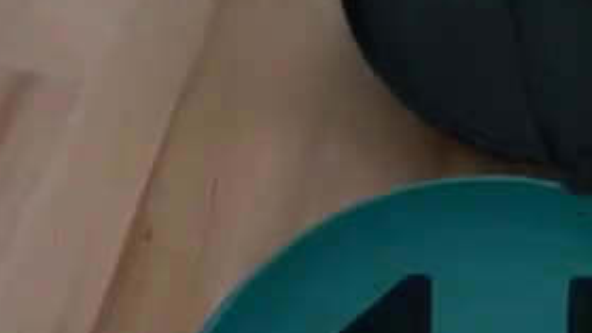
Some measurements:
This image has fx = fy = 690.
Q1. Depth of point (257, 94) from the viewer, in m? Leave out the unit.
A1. 0.366

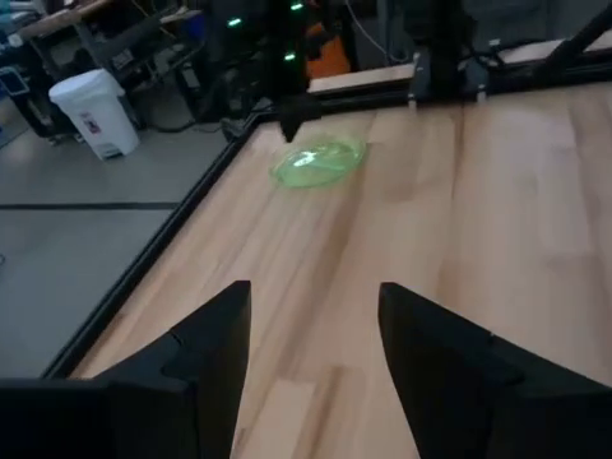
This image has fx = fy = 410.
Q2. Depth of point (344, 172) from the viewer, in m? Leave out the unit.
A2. 0.638

